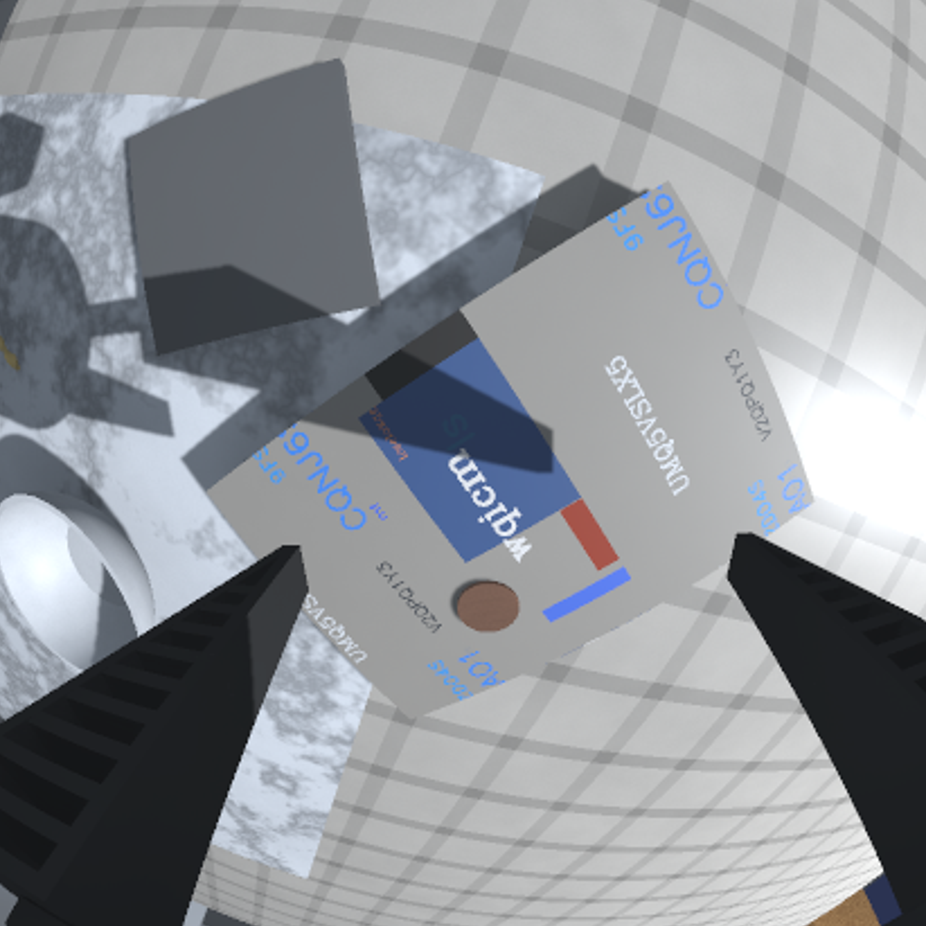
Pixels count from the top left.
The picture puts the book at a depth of 5.7 inches.
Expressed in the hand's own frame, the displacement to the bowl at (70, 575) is 8.2 inches left, 2.3 inches down and 2.1 inches forward.
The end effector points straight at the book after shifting 0.2 inches right and 0.4 inches up.
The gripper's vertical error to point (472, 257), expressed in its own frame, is 2.8 inches up.
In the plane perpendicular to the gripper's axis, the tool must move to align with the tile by 3.2 inches left and 3.5 inches up.
